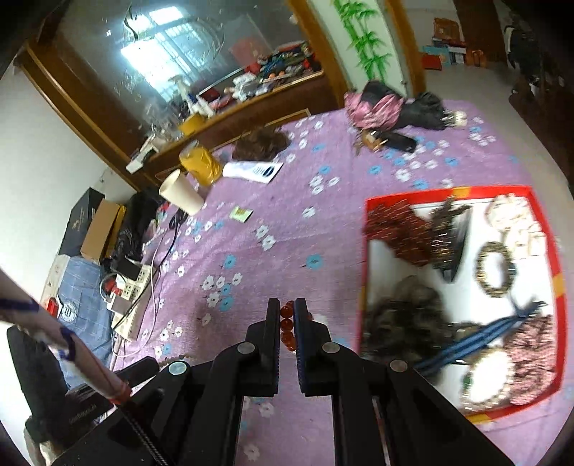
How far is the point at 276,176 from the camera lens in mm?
439

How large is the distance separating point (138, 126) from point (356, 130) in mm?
1346

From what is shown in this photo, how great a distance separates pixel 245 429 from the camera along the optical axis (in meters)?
0.206

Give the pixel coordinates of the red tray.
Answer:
(369, 251)

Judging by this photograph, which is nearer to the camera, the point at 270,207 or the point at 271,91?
the point at 270,207

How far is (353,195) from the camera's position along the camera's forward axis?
12.81 inches

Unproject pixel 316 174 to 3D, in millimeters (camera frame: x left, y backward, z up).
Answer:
(-62, -387, 133)

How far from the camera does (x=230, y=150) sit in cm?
61.1

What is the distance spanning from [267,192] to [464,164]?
0.373 m

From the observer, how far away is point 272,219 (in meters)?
0.378

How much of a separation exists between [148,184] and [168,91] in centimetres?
67.7

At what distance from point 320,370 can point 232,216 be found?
0.391 metres

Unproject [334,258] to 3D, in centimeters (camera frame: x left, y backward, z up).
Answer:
(-6.8, -28.6, -1.5)

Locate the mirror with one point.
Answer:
(172, 68)

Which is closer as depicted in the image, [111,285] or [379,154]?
[379,154]

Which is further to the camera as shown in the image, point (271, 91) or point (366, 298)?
point (271, 91)

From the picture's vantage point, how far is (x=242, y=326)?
0.966 feet

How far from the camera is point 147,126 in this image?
40.17 inches

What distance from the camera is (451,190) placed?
213 millimetres
